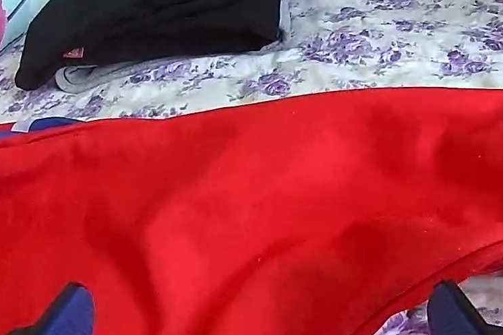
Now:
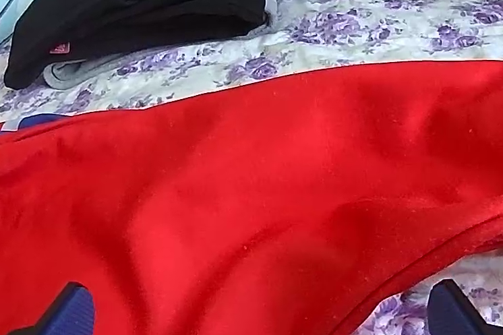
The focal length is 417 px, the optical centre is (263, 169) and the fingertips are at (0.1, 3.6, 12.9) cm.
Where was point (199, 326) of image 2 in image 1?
[210, 334]
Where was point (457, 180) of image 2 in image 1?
[464, 204]
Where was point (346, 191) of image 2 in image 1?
[357, 210]
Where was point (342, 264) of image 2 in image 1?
[352, 280]
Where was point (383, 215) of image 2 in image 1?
[393, 234]
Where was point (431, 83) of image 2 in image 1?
[442, 109]
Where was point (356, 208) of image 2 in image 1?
[366, 226]
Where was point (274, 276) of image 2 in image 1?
[285, 288]
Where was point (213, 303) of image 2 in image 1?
[225, 313]
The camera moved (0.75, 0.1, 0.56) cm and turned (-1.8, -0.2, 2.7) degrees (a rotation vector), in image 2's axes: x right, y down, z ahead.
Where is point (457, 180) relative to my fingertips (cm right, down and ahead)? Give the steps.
Same point in image 1: (464, 204)
Lens distortion: too large to triangulate
Depth ≈ 14.7 cm
Right of the camera ≈ 7.4 cm
Down from the camera ≈ 0.5 cm
From the fingertips = (right, down, depth) − fingertips = (7.4, 0.5, 14.7) − (0.1, 3.6, 12.9) = (7.3, -3.1, 1.8) cm
If I closed now, would that point be between the fingertips? no
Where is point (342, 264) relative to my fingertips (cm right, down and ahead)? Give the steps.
Same point in image 1: (352, 280)
Lens distortion: too large to triangulate
Depth ≈ 14.0 cm
Right of the camera = (x − centre x) × depth ÷ focal length = (342 − 263) × 14.0 ÷ 417 = 2.7 cm
Down from the camera = (y − centre y) × depth ÷ focal length = (264 − 169) × 14.0 ÷ 417 = 3.2 cm
From the fingertips = (right, down, depth) − fingertips = (2.7, 3.2, 14.0) − (0.1, 3.6, 12.9) = (2.6, -0.4, 1.1) cm
If I closed now, would that point be between the fingertips? maybe
